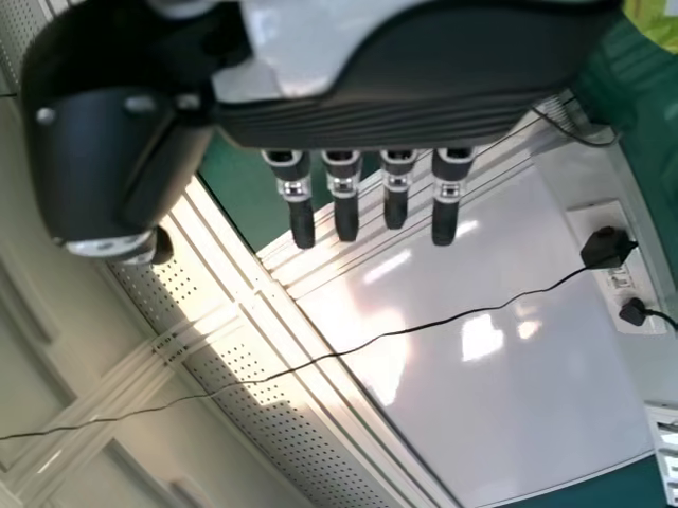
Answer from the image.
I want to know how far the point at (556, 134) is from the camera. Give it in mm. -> Roughly 501 millimeters.
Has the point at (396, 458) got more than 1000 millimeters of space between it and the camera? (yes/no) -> No
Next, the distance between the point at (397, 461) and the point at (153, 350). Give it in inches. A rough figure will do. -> ~24 inches
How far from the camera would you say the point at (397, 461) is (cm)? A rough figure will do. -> 82 centimeters, roughly.
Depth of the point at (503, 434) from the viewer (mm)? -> I'd estimate 728 millimeters.
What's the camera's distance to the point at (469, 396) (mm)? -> That's 716 millimeters.
